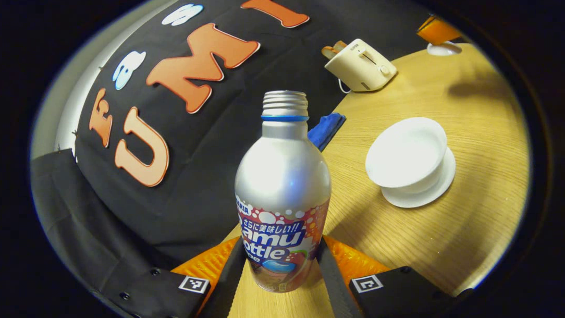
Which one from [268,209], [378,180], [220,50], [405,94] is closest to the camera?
[268,209]

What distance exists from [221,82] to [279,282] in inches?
22.16

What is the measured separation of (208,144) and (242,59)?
34.3cm

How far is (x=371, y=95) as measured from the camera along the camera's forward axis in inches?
15.24

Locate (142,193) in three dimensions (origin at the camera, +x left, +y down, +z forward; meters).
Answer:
(0.596, 0.153, 0.507)

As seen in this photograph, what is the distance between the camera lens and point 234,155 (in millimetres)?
539

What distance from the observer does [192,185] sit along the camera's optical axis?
0.539 m

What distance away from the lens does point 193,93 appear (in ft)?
1.461

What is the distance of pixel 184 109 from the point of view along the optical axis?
1.505 ft

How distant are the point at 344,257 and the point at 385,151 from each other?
0.118m

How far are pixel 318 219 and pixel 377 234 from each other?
0.095m

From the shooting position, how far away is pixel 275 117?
8.5cm

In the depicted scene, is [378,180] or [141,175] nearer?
[378,180]

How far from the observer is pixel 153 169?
1.629ft

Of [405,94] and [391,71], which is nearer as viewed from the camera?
[405,94]

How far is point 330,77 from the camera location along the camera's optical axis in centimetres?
51.8

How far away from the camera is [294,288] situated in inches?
4.26

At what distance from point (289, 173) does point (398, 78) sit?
1.458 ft

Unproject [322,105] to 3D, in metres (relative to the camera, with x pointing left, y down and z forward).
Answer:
(-0.144, -0.220, 0.563)

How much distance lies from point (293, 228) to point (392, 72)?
0.465m

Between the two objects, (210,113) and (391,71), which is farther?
(210,113)

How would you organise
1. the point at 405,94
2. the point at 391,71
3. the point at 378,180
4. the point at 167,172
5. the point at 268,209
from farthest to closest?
1. the point at 167,172
2. the point at 391,71
3. the point at 405,94
4. the point at 378,180
5. the point at 268,209

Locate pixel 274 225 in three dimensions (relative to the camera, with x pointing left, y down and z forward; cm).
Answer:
(0.4, 4.0, 8.2)
